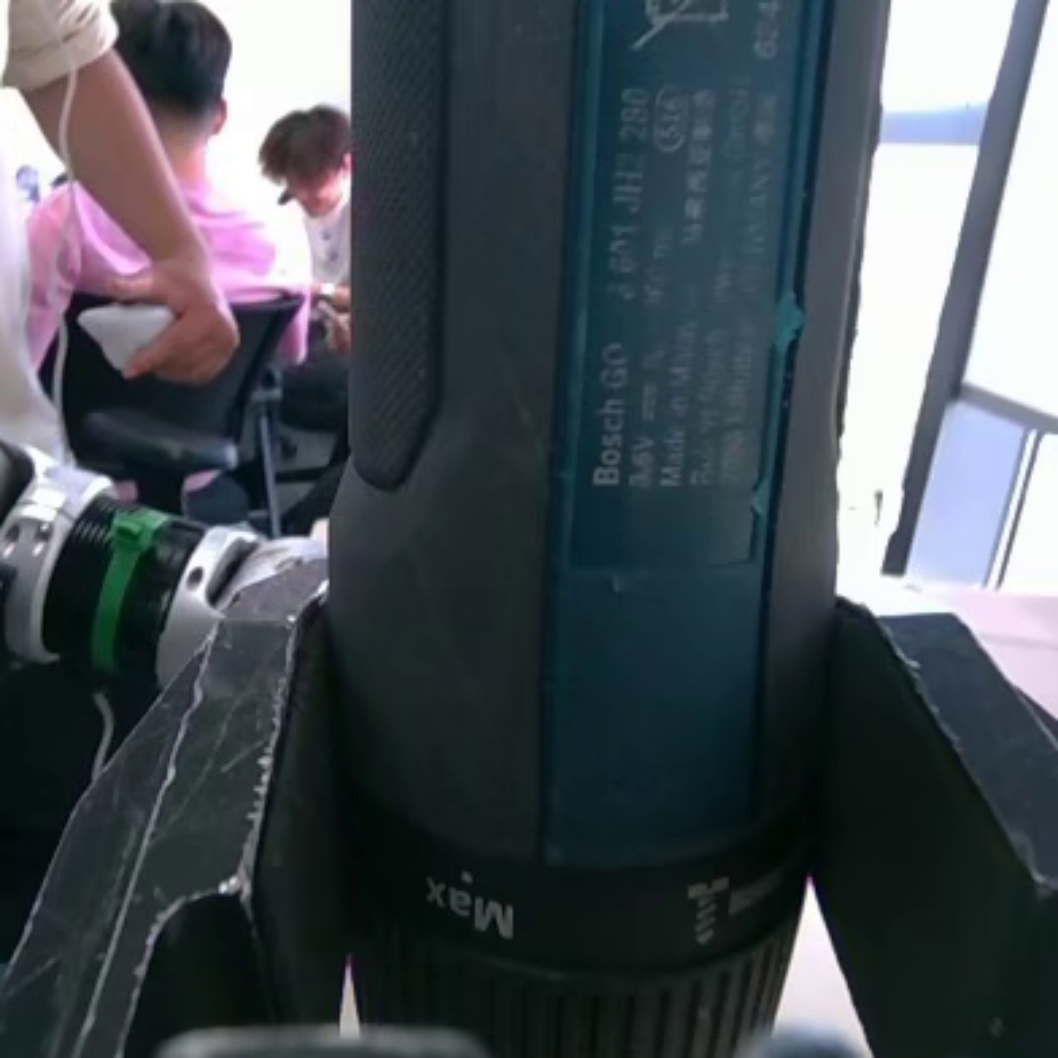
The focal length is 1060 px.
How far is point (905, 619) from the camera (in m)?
0.078
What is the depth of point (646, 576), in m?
0.068
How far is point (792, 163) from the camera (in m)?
0.063
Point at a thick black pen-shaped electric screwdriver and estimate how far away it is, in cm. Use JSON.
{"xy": [619, 31], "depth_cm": 6.0}
